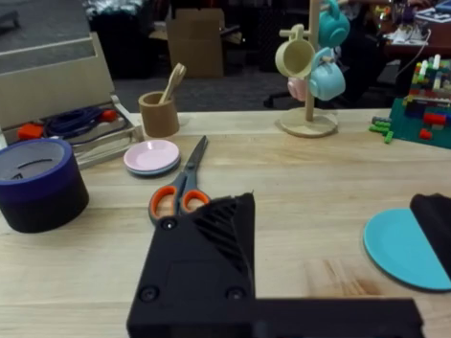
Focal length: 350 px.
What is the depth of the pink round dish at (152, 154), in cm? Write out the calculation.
Real size ≈ 7.9 cm
Edge pixels: (123, 160), (178, 150)
Size in the image = √((178 − 123)² + (160 − 150)²) = 56 px
Depth = focal length × real size ÷ size in the image = 350 × 7.9 ÷ 56 = 49.4 cm
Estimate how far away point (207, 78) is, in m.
3.22
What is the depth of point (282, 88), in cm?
303.1
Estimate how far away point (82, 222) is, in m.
0.43
